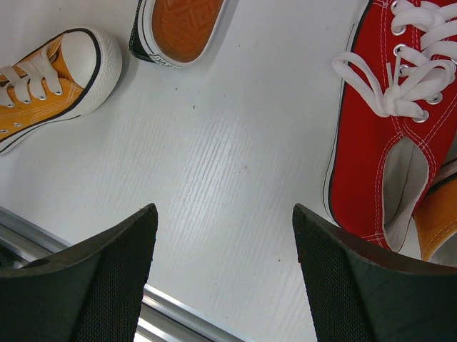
[request] To touch the orange shoe near (67, 78) and then the red shoe near (397, 126), should the gripper travel to the left or right?
[reply] right
[request] Is 'go left' good advice for getting the gripper to the red shoe near (397, 126), judging by the camera view?
[reply] no
